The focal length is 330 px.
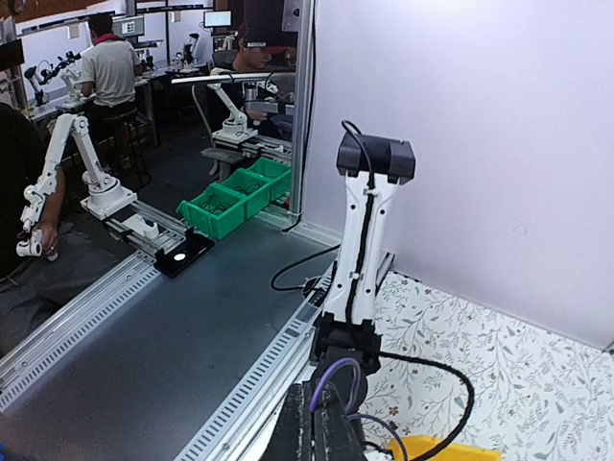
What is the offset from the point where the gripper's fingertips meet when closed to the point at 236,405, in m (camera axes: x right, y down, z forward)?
(-0.125, 0.253, 0.405)

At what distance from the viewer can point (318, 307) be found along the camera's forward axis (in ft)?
2.288

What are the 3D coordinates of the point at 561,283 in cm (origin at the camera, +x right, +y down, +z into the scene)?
(63.0, 13.8, 63.7)

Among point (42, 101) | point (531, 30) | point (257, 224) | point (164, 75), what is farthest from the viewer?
point (164, 75)

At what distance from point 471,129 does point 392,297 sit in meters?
0.416

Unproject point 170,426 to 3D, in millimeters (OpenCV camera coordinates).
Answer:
(-233, 335, 449)

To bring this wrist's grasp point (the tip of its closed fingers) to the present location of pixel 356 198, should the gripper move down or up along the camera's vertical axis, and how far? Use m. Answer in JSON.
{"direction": "up", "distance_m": 0.085}

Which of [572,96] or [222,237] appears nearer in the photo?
[572,96]

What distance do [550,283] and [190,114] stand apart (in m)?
4.061

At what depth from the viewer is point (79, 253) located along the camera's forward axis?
31.60 inches

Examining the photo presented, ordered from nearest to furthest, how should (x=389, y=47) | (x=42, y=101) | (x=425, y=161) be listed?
1. (x=389, y=47)
2. (x=425, y=161)
3. (x=42, y=101)

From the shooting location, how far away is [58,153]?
0.669 metres

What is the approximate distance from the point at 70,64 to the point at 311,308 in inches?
126.23

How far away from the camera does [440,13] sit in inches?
20.15

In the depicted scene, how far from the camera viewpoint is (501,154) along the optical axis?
0.594 meters

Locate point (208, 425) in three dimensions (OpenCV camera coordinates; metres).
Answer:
(-0.166, 0.330, 0.461)

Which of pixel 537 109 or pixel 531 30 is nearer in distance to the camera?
pixel 531 30

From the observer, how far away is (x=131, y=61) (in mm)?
2153

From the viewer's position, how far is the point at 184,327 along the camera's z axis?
62.5cm

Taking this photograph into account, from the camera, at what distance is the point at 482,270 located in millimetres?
745

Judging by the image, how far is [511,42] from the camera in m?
0.472

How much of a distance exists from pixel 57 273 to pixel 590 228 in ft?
4.478

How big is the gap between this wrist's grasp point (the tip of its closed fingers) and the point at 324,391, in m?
0.008

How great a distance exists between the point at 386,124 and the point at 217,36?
391.6 cm

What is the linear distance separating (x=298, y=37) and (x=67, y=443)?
37.14 inches

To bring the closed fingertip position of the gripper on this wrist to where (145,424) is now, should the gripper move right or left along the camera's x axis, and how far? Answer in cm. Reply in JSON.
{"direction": "left", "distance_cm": 28.0}

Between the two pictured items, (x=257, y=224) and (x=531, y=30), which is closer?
(x=531, y=30)
